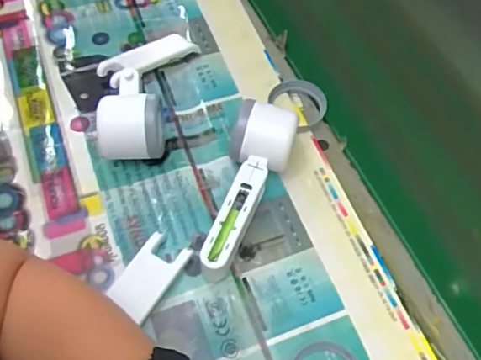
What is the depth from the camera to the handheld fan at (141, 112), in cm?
50.5
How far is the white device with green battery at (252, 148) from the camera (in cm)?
45.4
